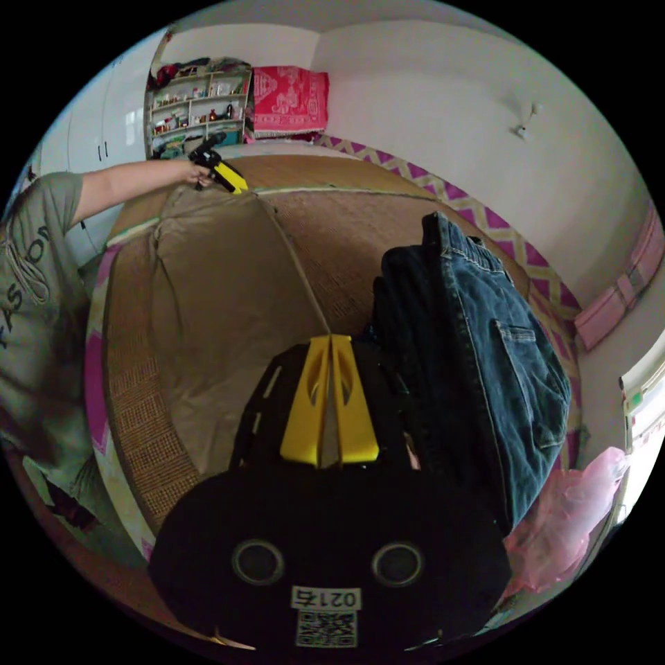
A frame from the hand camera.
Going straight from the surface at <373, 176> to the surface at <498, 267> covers 142.8 cm.
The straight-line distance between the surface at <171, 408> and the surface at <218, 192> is 77.5 cm.
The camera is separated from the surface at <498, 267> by 24.1 cm.
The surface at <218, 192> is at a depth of 56.0 cm.
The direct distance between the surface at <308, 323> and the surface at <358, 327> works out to 9.7 cm.
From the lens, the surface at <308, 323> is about 36.6 cm away.
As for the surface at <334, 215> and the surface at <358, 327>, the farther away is the surface at <334, 215>.
